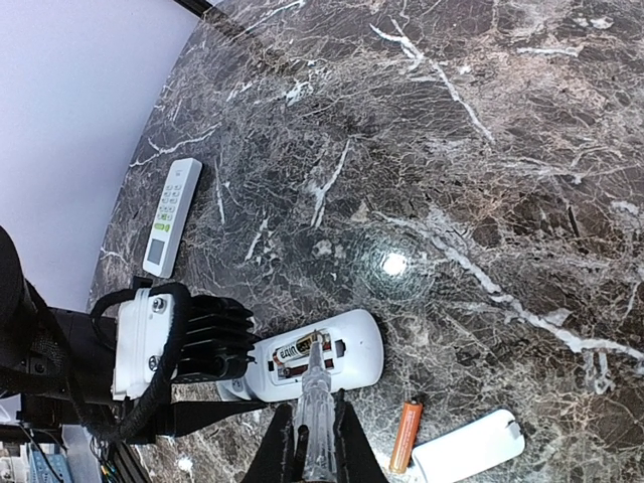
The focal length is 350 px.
### Range to the spot at pixel column 399, row 320 in metres?
roughly 0.192 m

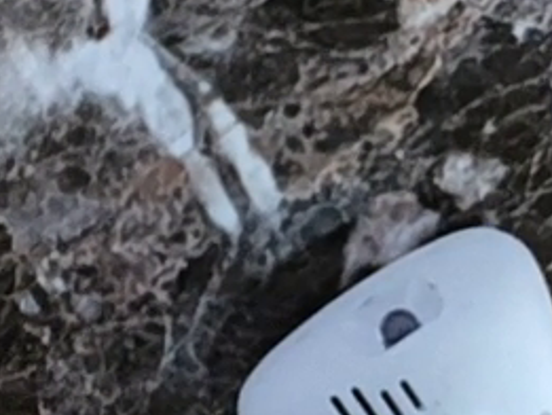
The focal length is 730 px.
### Range to the spot at pixel column 246, row 64 in metres?
roughly 0.084 m

